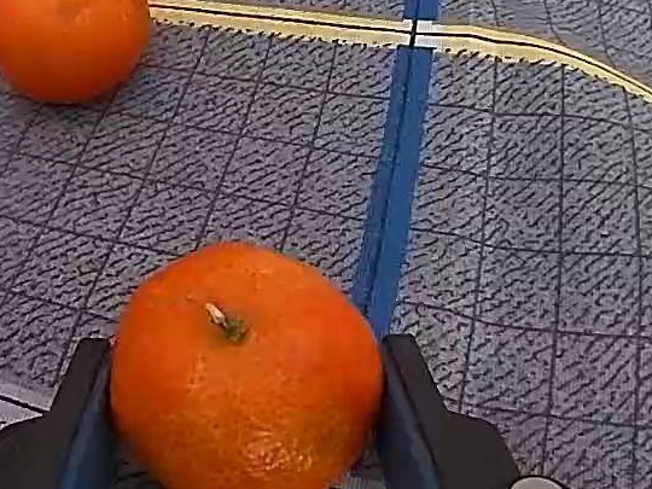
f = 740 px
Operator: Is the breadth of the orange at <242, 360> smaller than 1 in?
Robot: no
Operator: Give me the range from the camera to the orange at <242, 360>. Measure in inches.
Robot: 3.8
